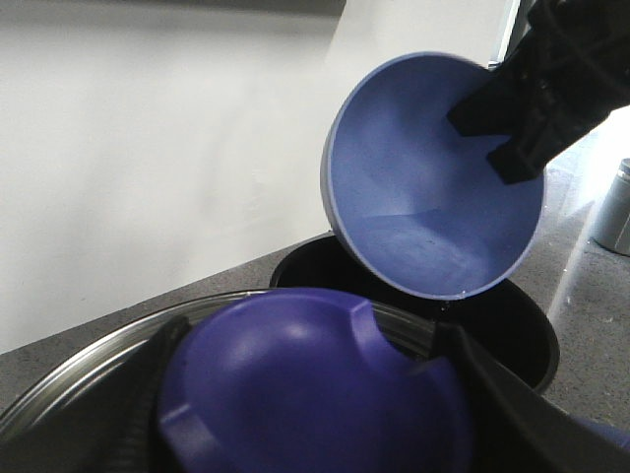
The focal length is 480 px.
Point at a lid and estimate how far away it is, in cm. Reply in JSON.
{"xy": [289, 381], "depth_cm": 9.3}
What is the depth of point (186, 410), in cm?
8.0
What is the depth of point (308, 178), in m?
0.589
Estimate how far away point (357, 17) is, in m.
0.543
